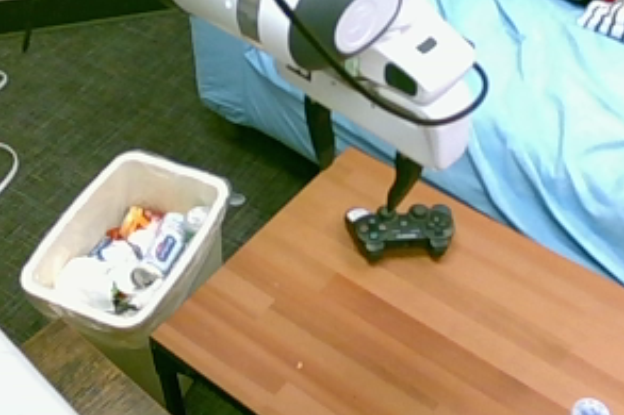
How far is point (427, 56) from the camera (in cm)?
64.8
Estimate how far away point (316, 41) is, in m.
0.55
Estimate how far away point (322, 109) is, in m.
0.79
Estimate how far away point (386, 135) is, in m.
0.72
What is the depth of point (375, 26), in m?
0.58
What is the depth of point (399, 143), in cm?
71.8
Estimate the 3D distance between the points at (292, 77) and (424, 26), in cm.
15.8
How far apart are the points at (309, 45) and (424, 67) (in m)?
0.13
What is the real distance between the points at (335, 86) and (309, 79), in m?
0.03
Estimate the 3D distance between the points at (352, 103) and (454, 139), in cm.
10.2
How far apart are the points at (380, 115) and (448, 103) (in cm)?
7.3
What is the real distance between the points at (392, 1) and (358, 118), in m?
0.18
